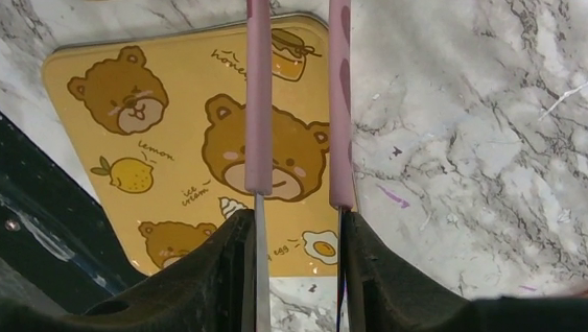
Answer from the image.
What's the depth of the bear-printed lid located at <185, 146> in this frame in millimetres? -> 293 mm.
Is point <339, 331> at a shallower depth than point <407, 149>? Return a boolean. -> False
Point <9, 164> or point <541, 129>, farther from camera? -> Point <9, 164>.
So how far away from us is point <130, 253> in this picture in millimetres? -> 353 mm.
Taking depth into account, what's the distance between the bear-printed lid located at <185, 146> and point <9, 164> in millimetres? -> 149 mm.
How far off is point <99, 203> from whoever took this picture in millimetres? -> 347 mm.
How far is point <541, 129> from point <130, 253> in millimetres? -> 298 mm.
